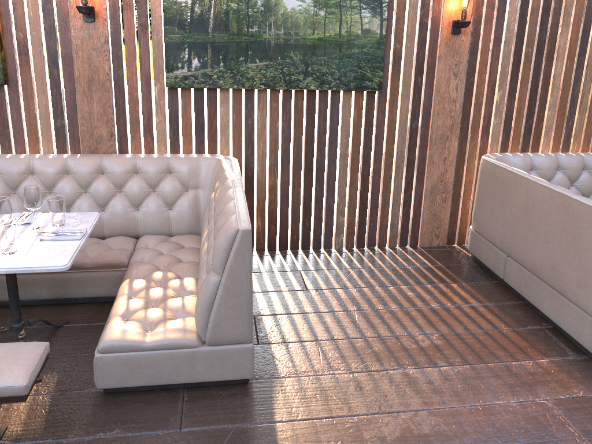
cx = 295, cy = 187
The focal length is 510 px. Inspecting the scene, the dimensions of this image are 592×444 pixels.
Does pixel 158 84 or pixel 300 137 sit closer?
pixel 158 84

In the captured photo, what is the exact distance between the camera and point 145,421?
2342mm

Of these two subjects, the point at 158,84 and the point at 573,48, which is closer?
the point at 158,84

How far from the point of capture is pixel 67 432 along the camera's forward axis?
2.27 metres

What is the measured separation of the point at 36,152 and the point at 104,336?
6.39 feet

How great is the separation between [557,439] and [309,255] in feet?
7.51

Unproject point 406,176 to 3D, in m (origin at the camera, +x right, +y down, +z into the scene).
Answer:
(0.93, -0.09, 4.30)

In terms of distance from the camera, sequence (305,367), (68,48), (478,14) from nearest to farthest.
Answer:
(305,367) < (68,48) < (478,14)

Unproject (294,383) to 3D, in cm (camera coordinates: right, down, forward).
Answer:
(-1, 101, 264)

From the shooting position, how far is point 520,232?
3553 mm

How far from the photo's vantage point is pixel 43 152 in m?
3.81

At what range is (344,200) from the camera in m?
4.28

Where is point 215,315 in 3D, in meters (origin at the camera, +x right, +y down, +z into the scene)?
(-0.38, 0.61, 2.45)

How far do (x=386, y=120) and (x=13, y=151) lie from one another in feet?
9.44

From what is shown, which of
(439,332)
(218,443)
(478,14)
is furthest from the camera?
(478,14)

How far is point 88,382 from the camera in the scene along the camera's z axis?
2596 millimetres

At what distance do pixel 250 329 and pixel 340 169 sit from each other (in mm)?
1974

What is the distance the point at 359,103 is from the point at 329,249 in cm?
126

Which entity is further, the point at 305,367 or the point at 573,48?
the point at 573,48

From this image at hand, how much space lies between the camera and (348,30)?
151 inches

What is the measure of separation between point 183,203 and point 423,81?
2.13m

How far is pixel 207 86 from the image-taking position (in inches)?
149

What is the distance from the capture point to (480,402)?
2.54 m
